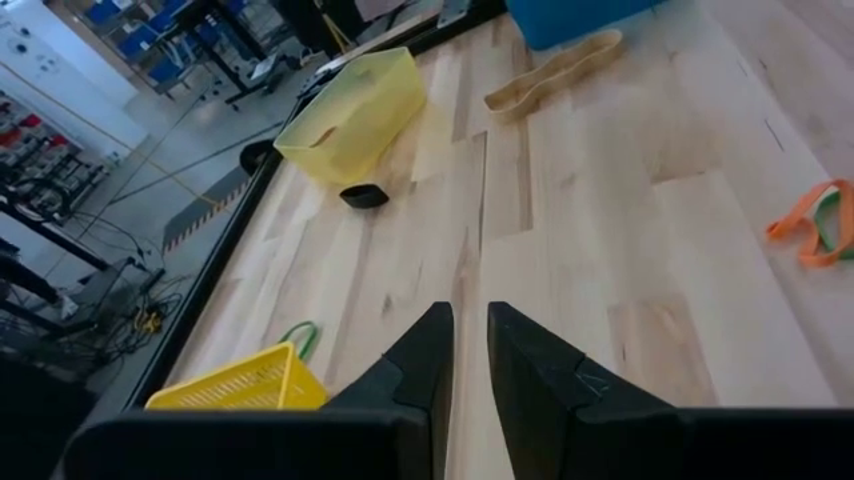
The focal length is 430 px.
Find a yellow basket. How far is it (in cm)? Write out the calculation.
Position in the image: (336, 138)
Opposite edges: (306, 171), (412, 61)
Apparent size = sqrt((412 - 306)**2 + (171 - 61)**2) = 153 px
Real size ~ 19.2 cm
Distance = focal length * real size / apparent size = 430 * 19.2 / 153 = 54.0 cm
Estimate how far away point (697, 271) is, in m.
0.252
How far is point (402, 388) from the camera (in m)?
0.063
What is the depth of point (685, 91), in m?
0.349
